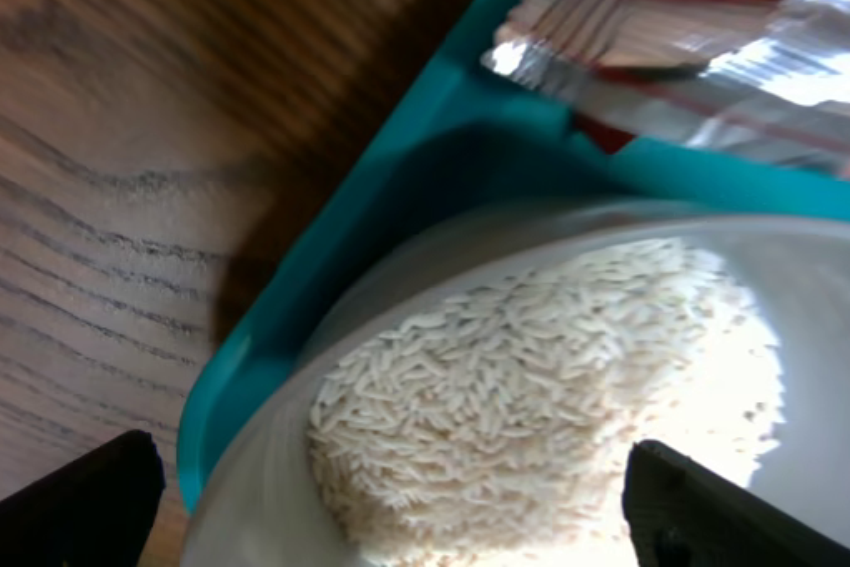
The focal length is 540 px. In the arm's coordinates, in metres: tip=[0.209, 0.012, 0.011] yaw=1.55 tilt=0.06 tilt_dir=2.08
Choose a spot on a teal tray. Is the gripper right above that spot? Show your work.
Teal tray: at (476, 145)
Spot straight below the gripper: (385, 415)
Offset right in the picture ≈ 0.015 m
Offset up in the picture ≈ 0.051 m
Picture right, in the arm's axes = (cos(yaw), sin(yaw)) = (cos(1.55), sin(1.55)) = (0.021, 1.000)
Picture up, in the arm's axes = (-sin(yaw), cos(yaw)) = (-1.000, 0.021)
Move = offset right × picture right + offset up × picture up = 0.015 × (0.021, 1.000) + 0.051 × (-1.000, 0.021) = (-0.051, 0.016) m
New position = tip + move = (0.209, 0.012) + (-0.051, 0.016) = (0.158, 0.028) m
Distance to move = √((-0.051)² + 0.016²) = 0.053 m
Lined up (within 0.02 m)? 0.053 ≥ 0.02, so no
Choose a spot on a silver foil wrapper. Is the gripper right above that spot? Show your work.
Silver foil wrapper: at (767, 82)
Spot straight below the gripper: (385, 415)
Offset right in the picture ≈ 0.042 m
Offset up in the picture ≈ 0.065 m
Picture right, in the arm's axes = (cos(yaw), sin(yaw)) = (cos(1.55), sin(1.55)) = (0.021, 1.000)
Picture up, in the arm's axes = (-sin(yaw), cos(yaw)) = (-1.000, 0.021)
Move = offset right × picture right + offset up × picture up = 0.042 × (0.021, 1.000) + 0.065 × (-1.000, 0.021) = (-0.064, 0.043) m
New position = tip + move = (0.209, 0.012) + (-0.064, 0.043) = (0.145, 0.055) m
Distance to move = √((-0.064)² + 0.043²) = 0.077 m
Lined up (within 0.02 m)? 0.077 ≥ 0.02, so no
